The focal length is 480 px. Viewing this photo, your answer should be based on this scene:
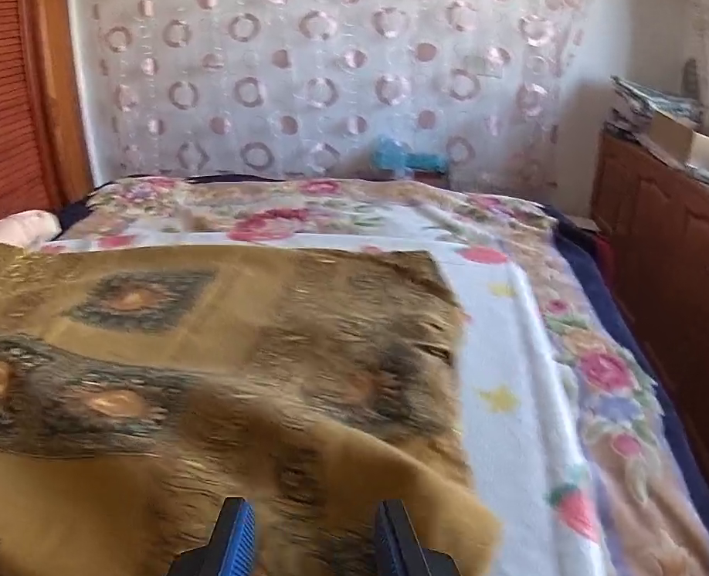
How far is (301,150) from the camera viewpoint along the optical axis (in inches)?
82.93

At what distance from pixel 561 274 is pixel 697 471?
560 millimetres

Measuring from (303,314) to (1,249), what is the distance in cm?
36.4

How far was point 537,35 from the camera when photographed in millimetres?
1726

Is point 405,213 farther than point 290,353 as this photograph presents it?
Yes

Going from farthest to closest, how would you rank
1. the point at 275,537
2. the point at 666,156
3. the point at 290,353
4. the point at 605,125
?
the point at 605,125, the point at 666,156, the point at 290,353, the point at 275,537

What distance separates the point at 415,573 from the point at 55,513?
0.163 meters

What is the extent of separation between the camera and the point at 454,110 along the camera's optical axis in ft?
6.428

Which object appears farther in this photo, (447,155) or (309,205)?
(447,155)

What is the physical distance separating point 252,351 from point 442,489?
5.99 inches

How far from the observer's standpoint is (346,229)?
3.780ft

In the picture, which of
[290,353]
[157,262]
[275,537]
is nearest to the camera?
[275,537]

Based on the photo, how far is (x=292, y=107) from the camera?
2.019 meters

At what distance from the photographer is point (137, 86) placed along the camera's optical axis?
78.90 inches

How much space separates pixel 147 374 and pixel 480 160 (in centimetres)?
200.3

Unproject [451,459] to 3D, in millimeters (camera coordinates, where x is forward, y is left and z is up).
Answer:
(197, -43, -73)

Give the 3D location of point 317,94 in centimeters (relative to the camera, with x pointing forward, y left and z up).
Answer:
(198.7, 14.1, 86.0)

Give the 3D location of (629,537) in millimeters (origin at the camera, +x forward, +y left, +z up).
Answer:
(437, -332, -265)

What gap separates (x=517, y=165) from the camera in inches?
79.14

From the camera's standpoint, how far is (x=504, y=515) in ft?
0.599

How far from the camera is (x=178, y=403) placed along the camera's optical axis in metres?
0.209

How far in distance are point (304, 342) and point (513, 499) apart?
145mm

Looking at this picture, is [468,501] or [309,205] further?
[309,205]
